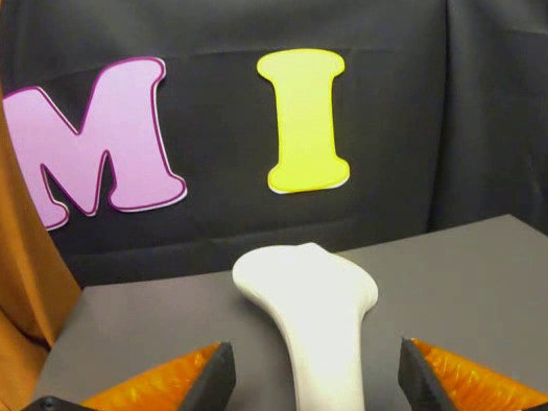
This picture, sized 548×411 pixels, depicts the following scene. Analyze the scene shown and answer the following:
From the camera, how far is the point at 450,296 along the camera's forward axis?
23.5cm

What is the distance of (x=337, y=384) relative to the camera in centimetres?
14.4

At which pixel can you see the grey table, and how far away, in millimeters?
[529,290], 215 millimeters

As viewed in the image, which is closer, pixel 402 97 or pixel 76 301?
pixel 76 301

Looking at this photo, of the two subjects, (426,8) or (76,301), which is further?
(426,8)

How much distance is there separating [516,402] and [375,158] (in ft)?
2.27

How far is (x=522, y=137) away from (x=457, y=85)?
0.21m

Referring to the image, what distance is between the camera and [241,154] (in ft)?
2.17

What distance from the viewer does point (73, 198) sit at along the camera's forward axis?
627 mm

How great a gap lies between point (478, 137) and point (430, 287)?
0.59 m

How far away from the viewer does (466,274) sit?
255mm

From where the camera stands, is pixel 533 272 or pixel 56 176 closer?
pixel 533 272

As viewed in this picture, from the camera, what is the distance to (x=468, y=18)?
57.8 centimetres

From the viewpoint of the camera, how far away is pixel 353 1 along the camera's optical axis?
573 mm

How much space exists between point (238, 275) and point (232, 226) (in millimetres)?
466

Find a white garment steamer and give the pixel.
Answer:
[323,363]

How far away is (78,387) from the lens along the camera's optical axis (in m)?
0.18

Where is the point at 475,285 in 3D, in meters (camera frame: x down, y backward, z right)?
(0.077, -0.241, 0.165)

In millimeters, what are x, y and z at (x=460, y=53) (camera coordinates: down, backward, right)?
(-410, -630, 417)
